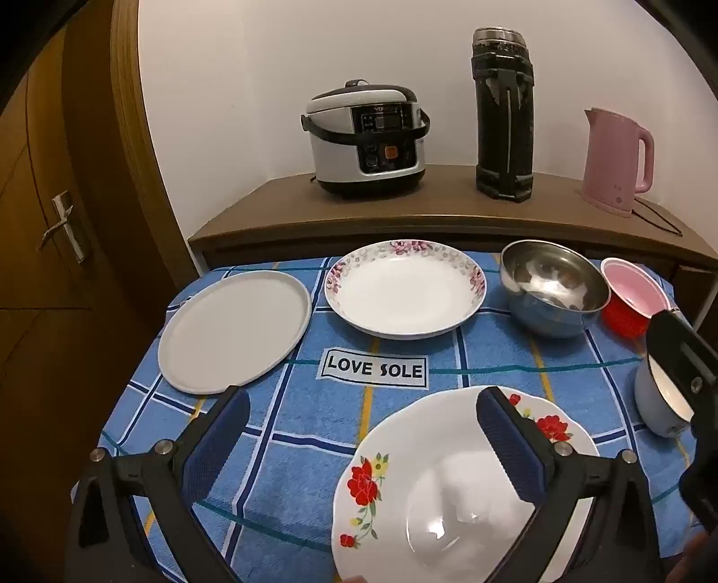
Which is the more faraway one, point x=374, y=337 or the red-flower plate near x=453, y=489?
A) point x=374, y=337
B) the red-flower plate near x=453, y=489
A
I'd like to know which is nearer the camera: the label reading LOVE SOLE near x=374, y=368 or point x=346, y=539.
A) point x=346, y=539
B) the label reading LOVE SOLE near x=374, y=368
A
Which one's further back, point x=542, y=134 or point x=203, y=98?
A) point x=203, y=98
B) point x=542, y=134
B
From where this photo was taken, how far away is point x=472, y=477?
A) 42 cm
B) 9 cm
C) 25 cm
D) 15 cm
D
